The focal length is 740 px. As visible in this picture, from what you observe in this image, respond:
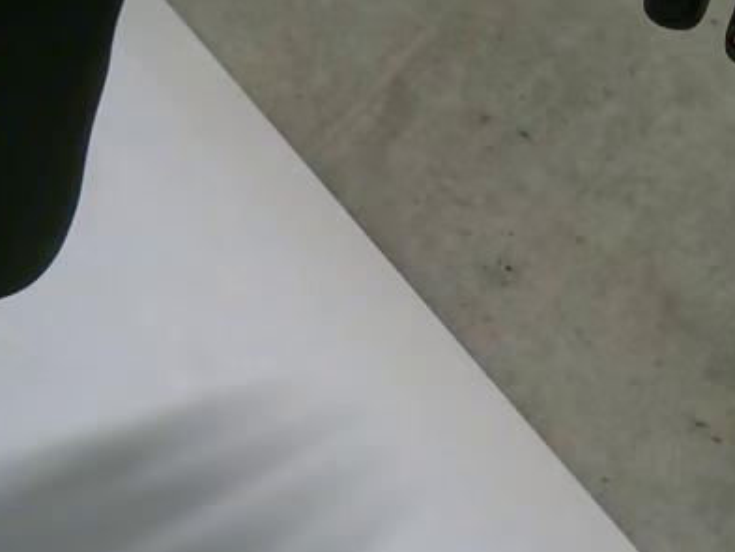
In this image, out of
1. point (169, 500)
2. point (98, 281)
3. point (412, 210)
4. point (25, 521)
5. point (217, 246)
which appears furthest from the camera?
point (412, 210)

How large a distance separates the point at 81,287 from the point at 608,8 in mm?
486

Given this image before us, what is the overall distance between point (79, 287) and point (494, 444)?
32.4cm

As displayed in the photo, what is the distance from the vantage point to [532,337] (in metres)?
0.633

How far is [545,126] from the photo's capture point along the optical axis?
0.623m

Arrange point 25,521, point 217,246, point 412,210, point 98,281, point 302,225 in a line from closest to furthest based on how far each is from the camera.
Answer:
1. point 25,521
2. point 98,281
3. point 217,246
4. point 302,225
5. point 412,210

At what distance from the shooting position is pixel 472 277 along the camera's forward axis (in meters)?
0.653

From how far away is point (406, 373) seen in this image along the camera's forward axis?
1.668 ft

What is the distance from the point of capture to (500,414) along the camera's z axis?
0.597m

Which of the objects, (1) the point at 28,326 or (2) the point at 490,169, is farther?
(2) the point at 490,169

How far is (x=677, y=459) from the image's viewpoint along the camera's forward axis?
58.9 centimetres

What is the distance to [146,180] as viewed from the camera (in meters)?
0.427

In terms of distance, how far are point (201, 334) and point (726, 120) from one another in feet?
1.473

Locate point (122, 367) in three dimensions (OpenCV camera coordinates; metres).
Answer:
(-0.093, 0.035, 0.298)

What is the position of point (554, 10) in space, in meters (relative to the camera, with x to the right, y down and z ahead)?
(0.162, -0.231, 0.616)

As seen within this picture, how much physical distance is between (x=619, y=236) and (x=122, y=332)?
42.7cm

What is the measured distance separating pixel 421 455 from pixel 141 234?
7.74 inches

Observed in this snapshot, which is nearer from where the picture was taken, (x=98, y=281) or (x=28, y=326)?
(x=28, y=326)

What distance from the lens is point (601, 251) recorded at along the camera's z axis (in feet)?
1.992

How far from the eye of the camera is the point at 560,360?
624 millimetres

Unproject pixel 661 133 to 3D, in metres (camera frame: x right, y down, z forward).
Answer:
(0.244, -0.118, 0.585)

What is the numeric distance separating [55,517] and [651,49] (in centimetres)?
54.9

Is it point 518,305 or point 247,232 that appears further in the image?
point 518,305
